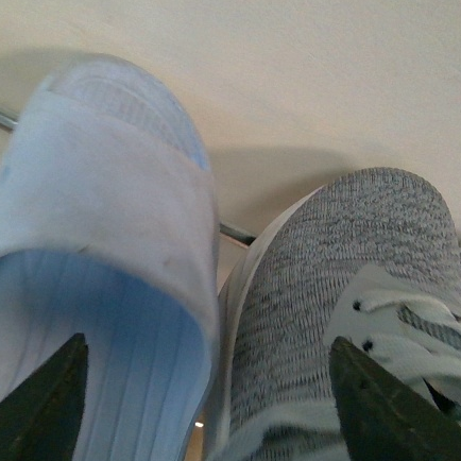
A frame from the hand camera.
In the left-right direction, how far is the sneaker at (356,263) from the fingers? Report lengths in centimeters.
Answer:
Right by 5.5 centimeters.
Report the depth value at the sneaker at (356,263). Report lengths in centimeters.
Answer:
Roughly 14.9 centimeters.
